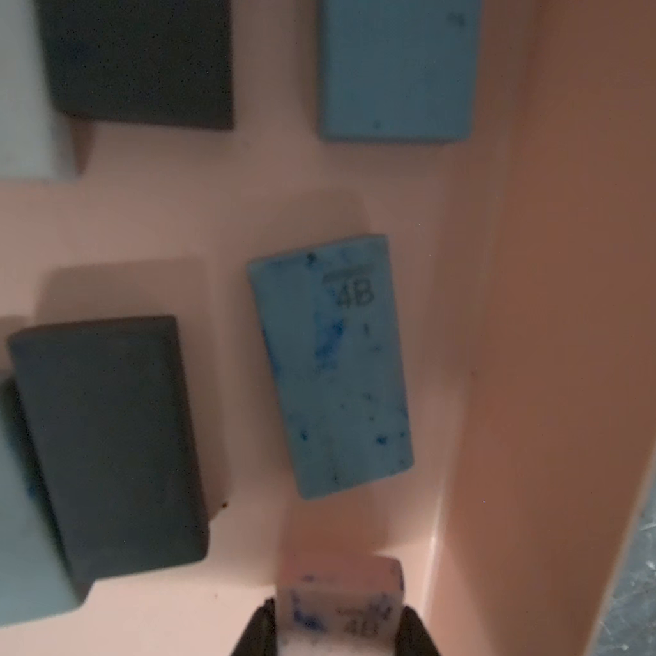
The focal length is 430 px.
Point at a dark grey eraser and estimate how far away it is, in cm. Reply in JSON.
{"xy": [101, 373], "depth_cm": 7.3}
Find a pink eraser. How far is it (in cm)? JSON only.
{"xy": [340, 594], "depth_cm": 8.3}
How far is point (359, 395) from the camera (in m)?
0.085
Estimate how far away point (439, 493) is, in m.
0.109
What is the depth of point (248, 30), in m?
0.068
